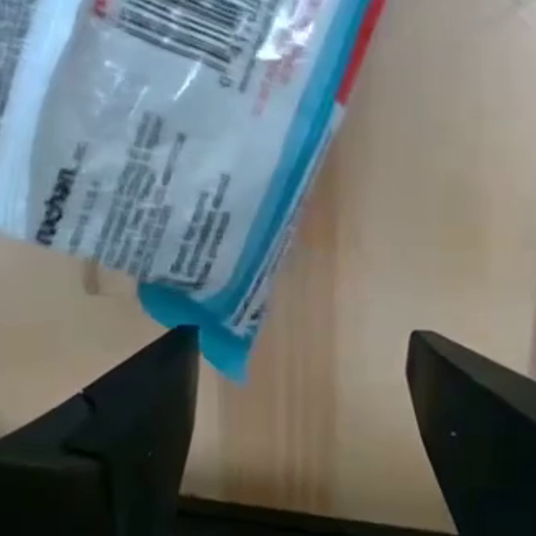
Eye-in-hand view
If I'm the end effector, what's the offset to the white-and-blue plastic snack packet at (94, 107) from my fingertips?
left: 37 mm, then up: 48 mm, then back: 5 mm
